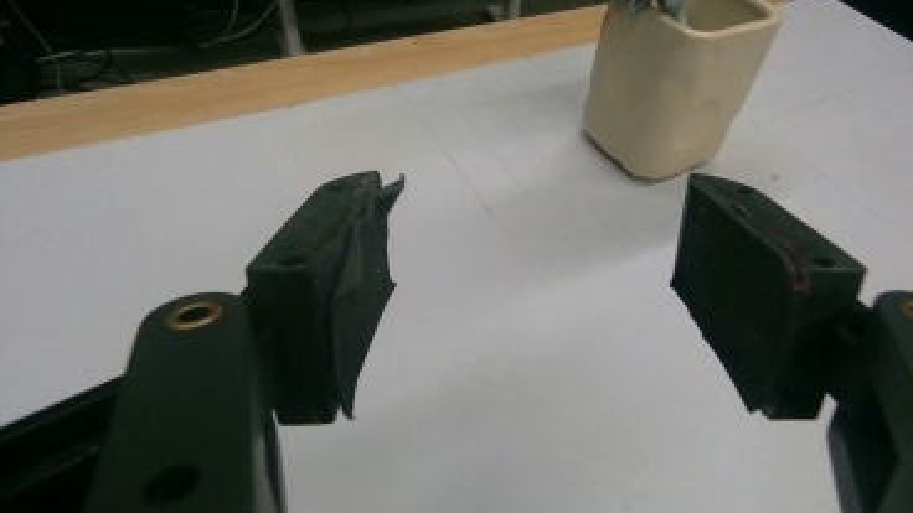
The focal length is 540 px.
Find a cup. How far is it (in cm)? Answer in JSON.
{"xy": [678, 70], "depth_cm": 29.5}
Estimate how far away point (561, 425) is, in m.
0.242
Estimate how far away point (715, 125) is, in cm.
34.2
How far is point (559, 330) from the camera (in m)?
0.276
